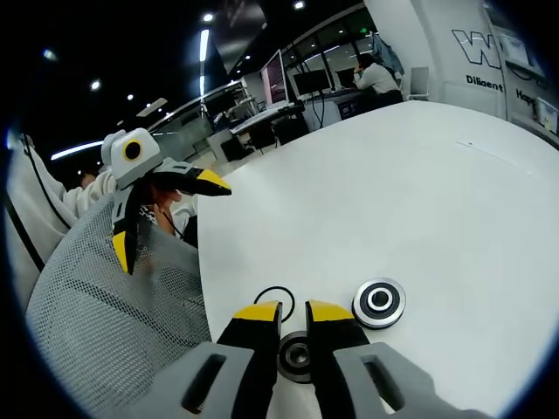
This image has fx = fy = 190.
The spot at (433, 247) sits 14 cm from the camera.
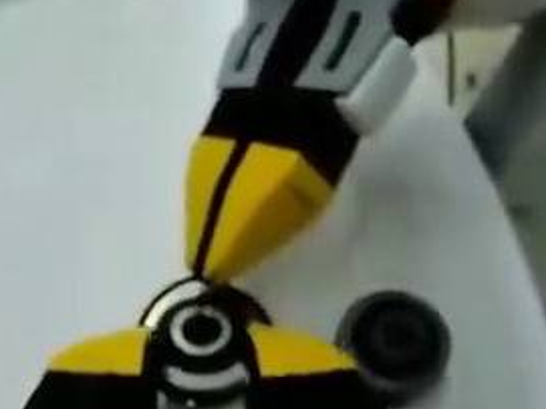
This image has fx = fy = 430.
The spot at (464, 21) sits 19 cm from the camera.
